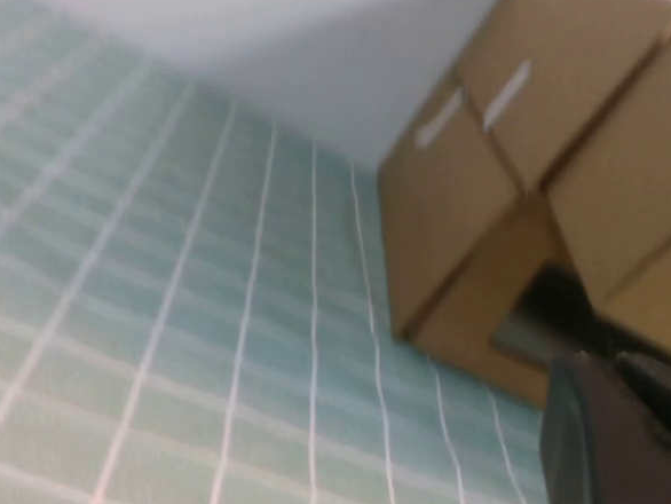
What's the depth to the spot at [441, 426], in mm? Maybe 448mm.
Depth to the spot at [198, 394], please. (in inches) I'd estimate 14.1in.
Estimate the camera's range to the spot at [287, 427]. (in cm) That's 37.3cm.
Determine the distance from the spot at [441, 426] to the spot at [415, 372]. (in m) I get 0.048m.
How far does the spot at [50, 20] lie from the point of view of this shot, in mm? Around 668mm.
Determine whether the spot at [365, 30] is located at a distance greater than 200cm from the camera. nope
